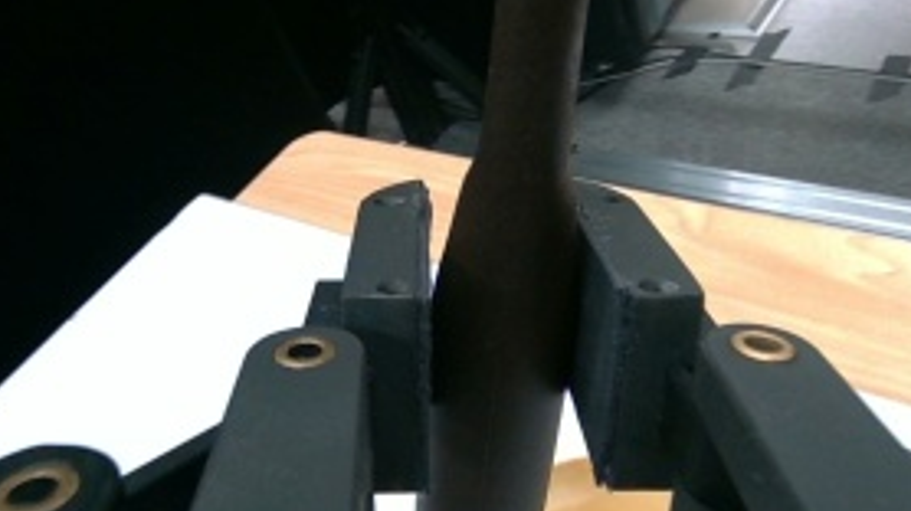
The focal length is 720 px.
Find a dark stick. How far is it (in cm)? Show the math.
Pixel: (506, 293)
Edges: (448, 253), (575, 264)
Span in the image = √((575 - 448)² + (264 - 253)²) = 127 px
Physical span ≈ 1.6 cm
Depth = focal length · physical span / span in the image = 720 · 1.6 / 127 = 9.1 cm
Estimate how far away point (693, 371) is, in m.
0.077
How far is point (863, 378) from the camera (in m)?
0.298
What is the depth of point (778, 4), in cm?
160.4
